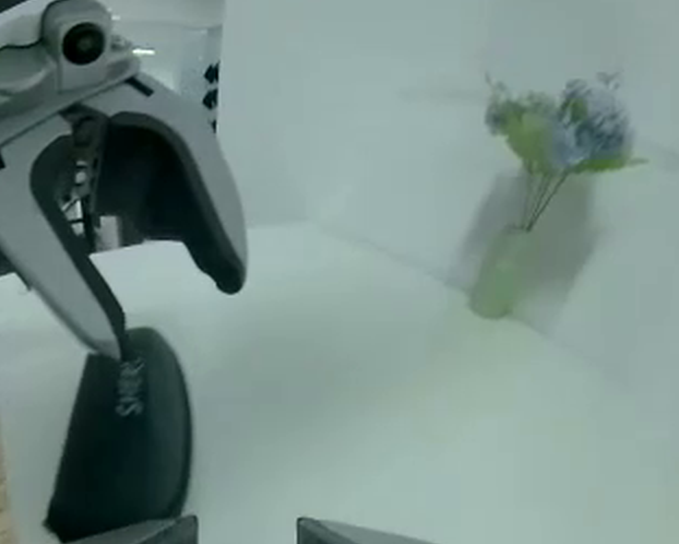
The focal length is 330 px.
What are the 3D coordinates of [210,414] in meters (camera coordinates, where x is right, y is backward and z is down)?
(-0.088, -0.202, 0.098)

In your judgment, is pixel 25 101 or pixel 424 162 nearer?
pixel 25 101

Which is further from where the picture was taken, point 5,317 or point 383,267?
point 383,267

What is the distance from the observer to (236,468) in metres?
0.17

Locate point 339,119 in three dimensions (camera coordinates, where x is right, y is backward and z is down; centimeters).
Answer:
(0.8, -66.1, -30.0)

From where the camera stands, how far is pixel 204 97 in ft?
14.26

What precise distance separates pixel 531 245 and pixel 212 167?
41.4 cm

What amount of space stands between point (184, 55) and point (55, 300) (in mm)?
5274

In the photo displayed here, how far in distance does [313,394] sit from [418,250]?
1.307 feet

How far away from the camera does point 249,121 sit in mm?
832

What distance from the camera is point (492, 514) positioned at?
178 millimetres

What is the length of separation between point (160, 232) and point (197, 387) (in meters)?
0.13

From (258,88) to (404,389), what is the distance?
79.4 cm

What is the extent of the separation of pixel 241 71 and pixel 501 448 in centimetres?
96.0

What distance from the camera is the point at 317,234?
0.67 m

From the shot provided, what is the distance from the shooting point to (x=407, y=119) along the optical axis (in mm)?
574

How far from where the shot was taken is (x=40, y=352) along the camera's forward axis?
0.21 metres

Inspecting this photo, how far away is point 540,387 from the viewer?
0.34m

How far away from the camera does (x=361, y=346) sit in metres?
0.33

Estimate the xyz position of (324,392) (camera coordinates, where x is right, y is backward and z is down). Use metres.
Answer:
(-0.010, -0.254, 0.095)

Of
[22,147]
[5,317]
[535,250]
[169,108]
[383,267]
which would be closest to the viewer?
[22,147]

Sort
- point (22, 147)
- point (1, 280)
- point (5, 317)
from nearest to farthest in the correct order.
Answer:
1. point (22, 147)
2. point (5, 317)
3. point (1, 280)

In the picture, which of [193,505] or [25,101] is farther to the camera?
[193,505]
